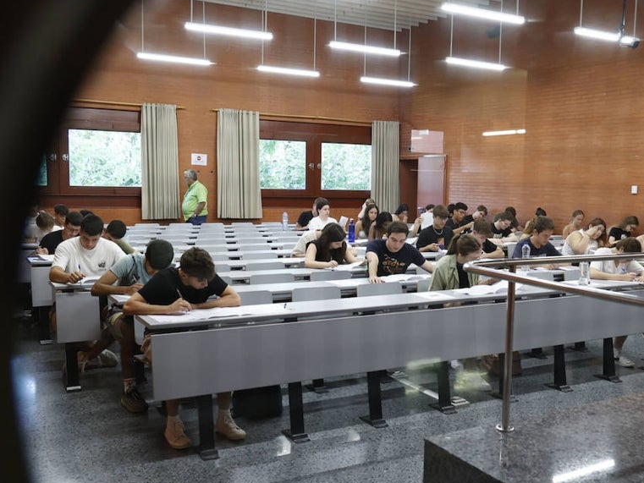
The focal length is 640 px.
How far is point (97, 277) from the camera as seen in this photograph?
5018 mm

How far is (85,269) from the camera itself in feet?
16.7

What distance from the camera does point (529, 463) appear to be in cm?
199

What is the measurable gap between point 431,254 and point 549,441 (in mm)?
5160

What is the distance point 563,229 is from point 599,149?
1.45 m

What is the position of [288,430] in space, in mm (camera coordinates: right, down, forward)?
(-196, 1112, 3751)

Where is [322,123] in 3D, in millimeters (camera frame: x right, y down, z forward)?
(35, -2614, 14255)

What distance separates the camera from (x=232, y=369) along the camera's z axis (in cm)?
348

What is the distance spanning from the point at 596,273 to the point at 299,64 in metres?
9.93

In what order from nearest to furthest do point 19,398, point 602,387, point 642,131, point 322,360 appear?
point 19,398, point 322,360, point 602,387, point 642,131

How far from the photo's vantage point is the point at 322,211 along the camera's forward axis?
26.9 ft

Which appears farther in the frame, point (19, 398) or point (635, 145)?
point (635, 145)

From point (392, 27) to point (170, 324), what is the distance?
12490 millimetres

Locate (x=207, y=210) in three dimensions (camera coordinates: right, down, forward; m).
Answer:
(-2.31, -0.63, 13.22)

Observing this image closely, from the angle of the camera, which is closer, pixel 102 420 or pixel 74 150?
pixel 102 420

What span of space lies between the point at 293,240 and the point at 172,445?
5.84 m

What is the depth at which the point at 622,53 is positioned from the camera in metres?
9.73

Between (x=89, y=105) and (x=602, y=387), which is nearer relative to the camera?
(x=602, y=387)

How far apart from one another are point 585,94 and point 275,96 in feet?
20.7

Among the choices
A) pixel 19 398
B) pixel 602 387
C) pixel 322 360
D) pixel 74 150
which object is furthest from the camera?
pixel 74 150

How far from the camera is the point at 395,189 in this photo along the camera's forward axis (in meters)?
15.0

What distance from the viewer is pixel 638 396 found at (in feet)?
8.68

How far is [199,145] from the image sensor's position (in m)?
13.1
